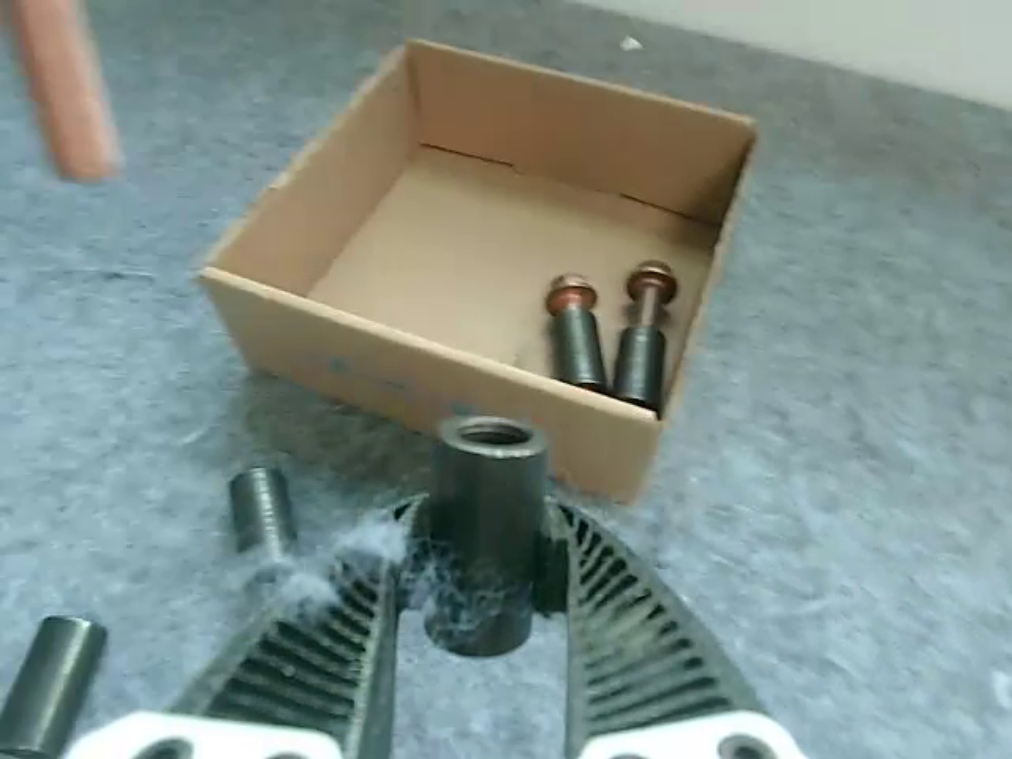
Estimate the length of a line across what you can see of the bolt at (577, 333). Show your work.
Physical size: about 1.6 cm
Endpoints: (554, 336), (596, 331)
Size in pixels = sqrt((596 - 554)^2 + (336 - 331)^2) = 42 px
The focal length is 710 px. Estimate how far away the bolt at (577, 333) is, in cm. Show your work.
Distance from the camera = focal length * physical size / size in pixels = 710 * 1.6 / 42 = 27.0 cm
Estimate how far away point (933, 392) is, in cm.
26.7
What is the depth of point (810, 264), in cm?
30.7
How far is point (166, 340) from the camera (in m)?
0.280
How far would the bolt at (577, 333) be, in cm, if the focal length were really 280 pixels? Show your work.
Distance from the camera = focal length * physical size / size in pixels = 280 * 1.6 / 42 = 10.7 cm
